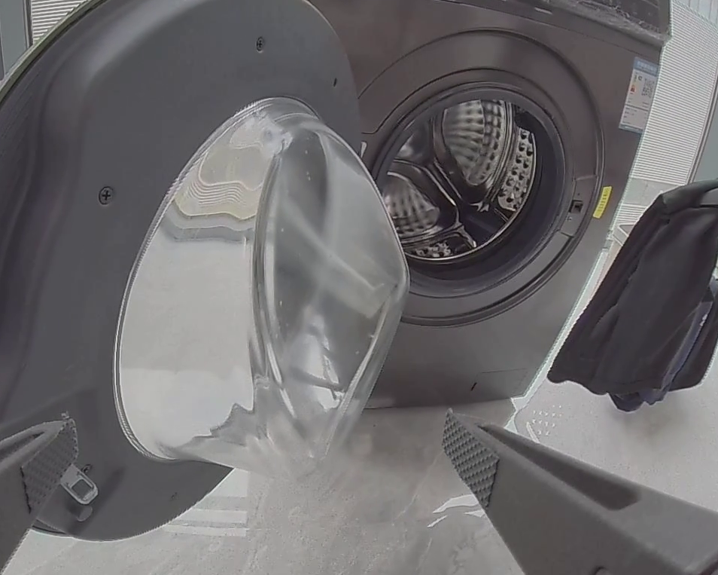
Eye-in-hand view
<question>For this image, determine the depth of the point at (143, 497).</question>
<answer>approximately 235 millimeters</answer>
<question>Do you think the point at (312, 560) or the point at (16, 126) is closer to the camera?</question>
<answer>the point at (16, 126)</answer>
<question>Which is farther from the spot the photo was taken from, the point at (107, 49) or the point at (184, 184)?</question>
<answer>the point at (184, 184)</answer>
<question>Is the point at (111, 466) or is the point at (530, 181) the farther one from the camera?</question>
<answer>the point at (530, 181)</answer>
<question>How far would I have to move to get from the point at (107, 49) to the point at (184, 184) in a straight line?</question>
<answer>approximately 77 millimeters</answer>
